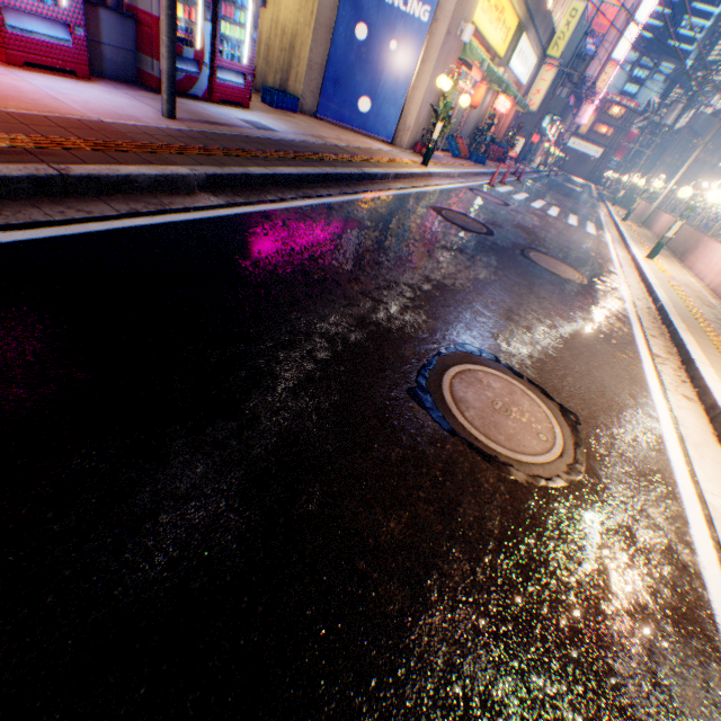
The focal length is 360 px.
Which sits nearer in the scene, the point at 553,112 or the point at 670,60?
the point at 553,112

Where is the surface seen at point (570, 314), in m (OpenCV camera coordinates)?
(3.10, -0.67, 5.32)

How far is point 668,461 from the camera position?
10.3 feet

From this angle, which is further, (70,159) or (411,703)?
(70,159)

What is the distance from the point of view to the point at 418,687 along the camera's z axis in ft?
4.48

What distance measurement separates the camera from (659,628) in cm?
188

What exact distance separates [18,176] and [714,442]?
676cm

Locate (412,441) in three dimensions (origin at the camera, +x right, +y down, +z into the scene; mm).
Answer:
(340, 523, 2340)

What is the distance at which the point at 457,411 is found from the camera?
2.72 m

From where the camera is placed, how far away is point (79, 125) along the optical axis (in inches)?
166

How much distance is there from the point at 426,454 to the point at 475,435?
506mm

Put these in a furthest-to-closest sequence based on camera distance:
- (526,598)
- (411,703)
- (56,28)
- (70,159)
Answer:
(56,28) > (70,159) > (526,598) > (411,703)

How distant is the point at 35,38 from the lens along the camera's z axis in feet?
16.8

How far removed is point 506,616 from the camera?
167cm

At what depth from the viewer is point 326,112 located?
1116 centimetres

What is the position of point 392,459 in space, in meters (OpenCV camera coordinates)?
(0.19, 0.59, 2.17)

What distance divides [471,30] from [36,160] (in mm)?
13193

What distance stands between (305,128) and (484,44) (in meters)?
10.3

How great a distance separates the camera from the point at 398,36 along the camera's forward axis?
10367mm

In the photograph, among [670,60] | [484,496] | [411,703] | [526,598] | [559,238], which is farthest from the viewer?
[670,60]

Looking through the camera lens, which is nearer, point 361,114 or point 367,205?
point 367,205

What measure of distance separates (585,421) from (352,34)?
12104mm

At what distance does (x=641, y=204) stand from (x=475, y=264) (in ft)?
94.8
